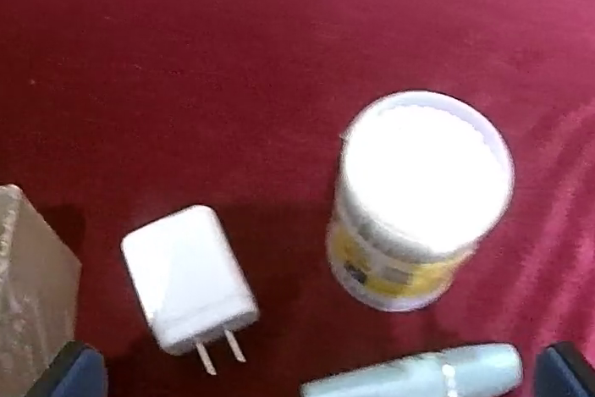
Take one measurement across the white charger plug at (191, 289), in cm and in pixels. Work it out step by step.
Real size ~ 5.4 cm
Endpoints: (160, 219), (214, 341)
Size in the image = sqrt((214 - 160)**2 + (341 - 219)**2) = 133 px
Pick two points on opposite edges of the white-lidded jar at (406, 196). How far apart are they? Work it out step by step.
Real size ~ 5.3 cm
Endpoints: (342, 148), (475, 249)
Size in the image = sqrt((475 - 342)**2 + (249 - 148)**2) = 167 px
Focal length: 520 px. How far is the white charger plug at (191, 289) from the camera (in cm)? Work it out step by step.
Depth = focal length * real size / size in the image = 520 * 5.4 / 133 = 21.1 cm
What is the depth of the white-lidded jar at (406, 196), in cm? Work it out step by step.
Depth = focal length * real size / size in the image = 520 * 5.3 / 167 = 16.5 cm
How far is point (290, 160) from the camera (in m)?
0.25
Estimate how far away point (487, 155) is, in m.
0.17
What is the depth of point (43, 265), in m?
0.18
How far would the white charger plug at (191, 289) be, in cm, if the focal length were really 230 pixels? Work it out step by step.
Depth = focal length * real size / size in the image = 230 * 5.4 / 133 = 9.3 cm
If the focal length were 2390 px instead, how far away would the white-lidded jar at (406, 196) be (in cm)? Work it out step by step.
Depth = focal length * real size / size in the image = 2390 * 5.3 / 167 = 75.9 cm
